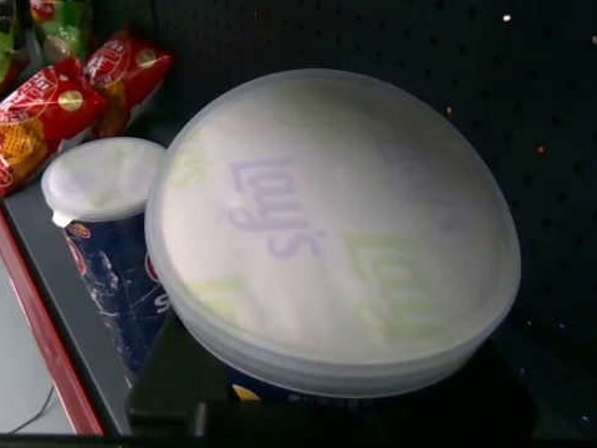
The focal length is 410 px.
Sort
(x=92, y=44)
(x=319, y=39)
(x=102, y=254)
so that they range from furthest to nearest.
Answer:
(x=92, y=44), (x=319, y=39), (x=102, y=254)

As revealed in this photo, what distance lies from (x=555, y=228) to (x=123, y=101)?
1.921ft

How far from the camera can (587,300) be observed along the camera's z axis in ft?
1.035

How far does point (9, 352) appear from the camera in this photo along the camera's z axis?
1352mm

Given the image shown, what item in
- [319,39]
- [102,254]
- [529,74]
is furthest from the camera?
[319,39]

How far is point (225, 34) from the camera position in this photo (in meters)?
0.501

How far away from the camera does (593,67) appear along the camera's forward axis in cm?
25.8

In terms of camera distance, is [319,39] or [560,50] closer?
[560,50]

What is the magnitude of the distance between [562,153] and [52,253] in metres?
0.500

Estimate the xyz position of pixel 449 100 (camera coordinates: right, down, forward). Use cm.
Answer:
(11.9, -9.8, 33.1)

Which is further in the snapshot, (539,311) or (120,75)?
(120,75)

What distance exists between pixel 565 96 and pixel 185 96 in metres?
0.519

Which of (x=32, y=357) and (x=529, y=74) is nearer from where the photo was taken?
(x=529, y=74)

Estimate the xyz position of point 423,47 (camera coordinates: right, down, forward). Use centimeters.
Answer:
(9.8, -14.0, 32.9)

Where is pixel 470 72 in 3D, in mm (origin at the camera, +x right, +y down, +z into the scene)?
(127, -113, 311)

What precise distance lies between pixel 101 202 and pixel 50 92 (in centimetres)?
43.9

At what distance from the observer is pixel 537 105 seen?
0.944ft

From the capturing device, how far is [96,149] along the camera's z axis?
0.220m

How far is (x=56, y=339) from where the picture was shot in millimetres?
372

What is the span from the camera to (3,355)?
1.349m

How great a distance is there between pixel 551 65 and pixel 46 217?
541 mm

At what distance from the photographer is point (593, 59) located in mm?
256

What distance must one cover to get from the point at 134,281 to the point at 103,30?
722mm
